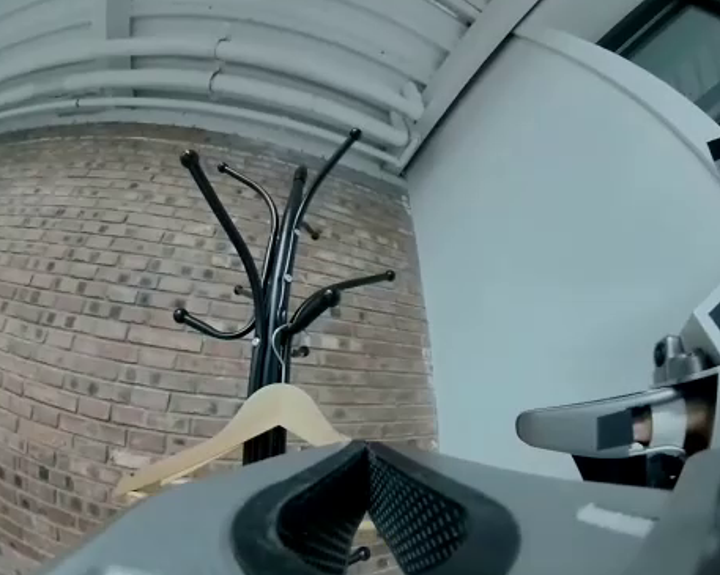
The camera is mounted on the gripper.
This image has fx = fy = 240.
> how much deeper in the frame is the spot at pixel 418,227 than the spot at pixel 339,287
In millimetres, please.
832 mm
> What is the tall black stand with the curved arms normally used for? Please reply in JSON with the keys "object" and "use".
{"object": "coat rack", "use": "hanging coats, hats and other clothing"}
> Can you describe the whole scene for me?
A black coat stand with curved, knob-tipped arms stands in front of a brick wall, with a light wooden hanger on it. White pipes run along the ceiling and a plain pale wall is on the right. Grey parts of what looks like a gripper, with dark textured pads, show at the bottom and right of the view.
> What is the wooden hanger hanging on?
The wooden hanger is hanging on the black coat stand.
> Is the spot at pixel 558,386 located more distant from the camera compared to the rack near 271,323? Yes or no?
yes
